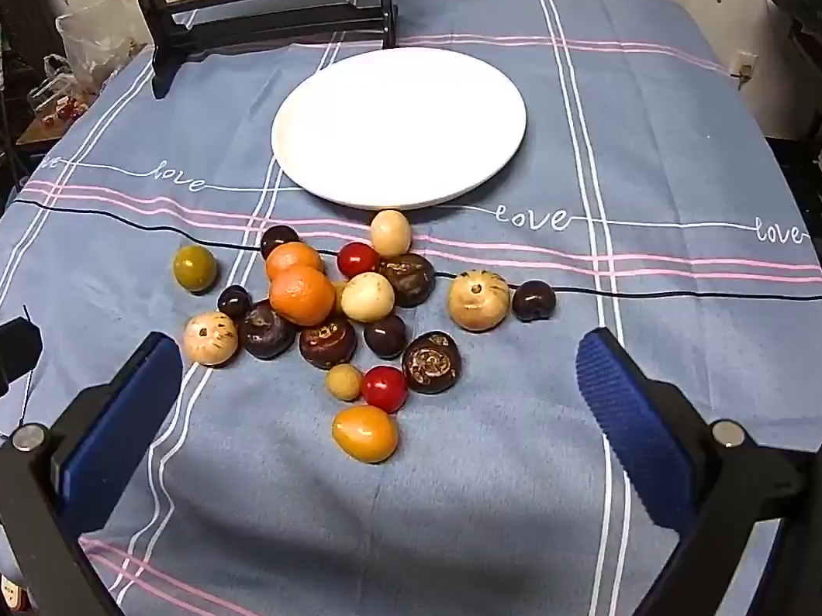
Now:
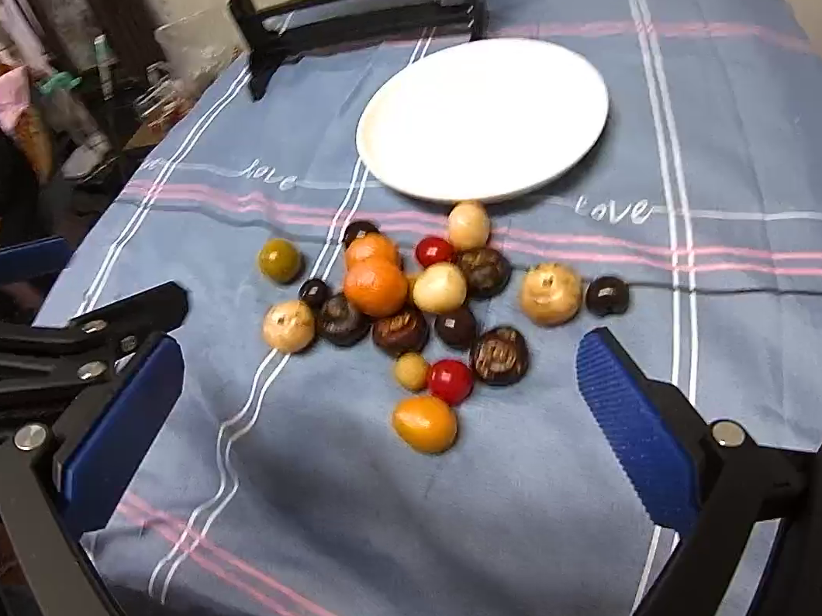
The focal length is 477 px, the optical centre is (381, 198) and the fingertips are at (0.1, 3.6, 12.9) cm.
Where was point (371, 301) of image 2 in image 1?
[300, 311]
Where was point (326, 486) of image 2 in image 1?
[268, 503]
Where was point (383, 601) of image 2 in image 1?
[346, 613]
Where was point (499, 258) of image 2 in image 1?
[424, 265]
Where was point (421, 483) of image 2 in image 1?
[367, 493]
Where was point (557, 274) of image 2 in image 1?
[485, 281]
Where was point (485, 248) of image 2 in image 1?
[408, 255]
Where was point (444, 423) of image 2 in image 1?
[386, 432]
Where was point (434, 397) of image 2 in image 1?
[371, 406]
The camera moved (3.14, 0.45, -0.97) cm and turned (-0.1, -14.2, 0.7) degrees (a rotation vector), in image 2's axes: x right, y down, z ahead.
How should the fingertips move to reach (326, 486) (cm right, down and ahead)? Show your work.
Same point in image 1: (268, 503)
Lens distortion: too large to triangulate
Depth by eye ~ 27.8 cm
Right of the camera ~ -3.7 cm
Down from the camera ~ 19.5 cm
Offset = (right, down, depth) - fingertips = (-3.7, 19.5, 27.8) - (0.1, 3.6, 12.9) = (-3.8, 15.9, 14.9) cm
Would the fingertips close on that exact spot? no
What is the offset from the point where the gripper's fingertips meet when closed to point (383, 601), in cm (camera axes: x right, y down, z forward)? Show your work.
Same point in image 1: (346, 613)
Lens distortion: too large to triangulate
Depth by eye ~ 20.9 cm
Right of the camera ~ 0.1 cm
Down from the camera ~ 24.1 cm
Offset = (right, down, depth) - fingertips = (0.1, 24.1, 20.9) - (0.1, 3.6, 12.9) = (0.0, 20.5, 8.0) cm
Would the fingertips close on that exact spot? no
